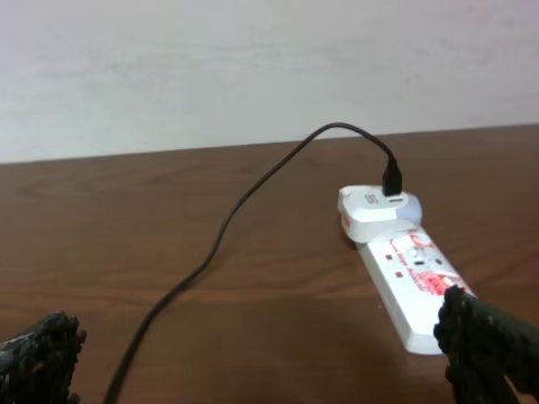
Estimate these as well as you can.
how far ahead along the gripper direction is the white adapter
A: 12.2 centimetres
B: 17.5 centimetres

B

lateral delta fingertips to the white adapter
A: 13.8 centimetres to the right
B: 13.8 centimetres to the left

A

